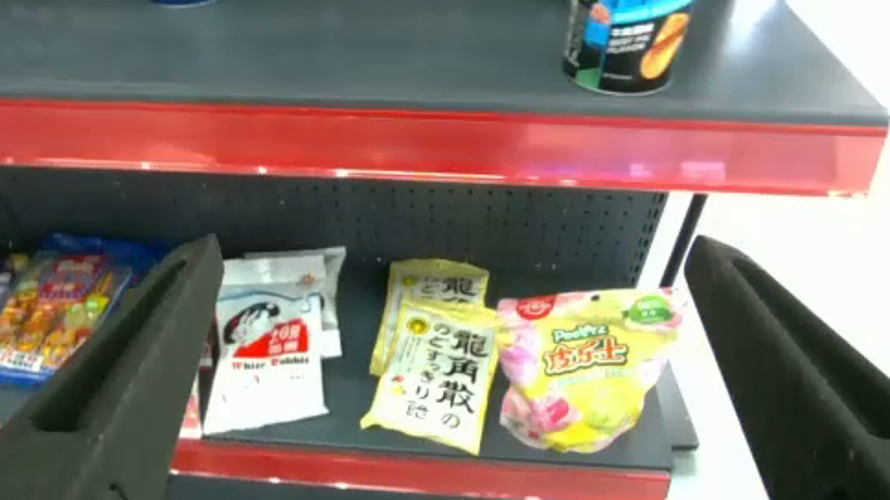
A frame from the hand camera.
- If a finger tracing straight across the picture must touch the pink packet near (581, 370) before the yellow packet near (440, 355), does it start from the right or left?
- Right.
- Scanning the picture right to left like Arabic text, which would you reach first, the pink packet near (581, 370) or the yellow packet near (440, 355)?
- The pink packet.
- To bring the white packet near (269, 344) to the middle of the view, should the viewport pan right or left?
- Left.
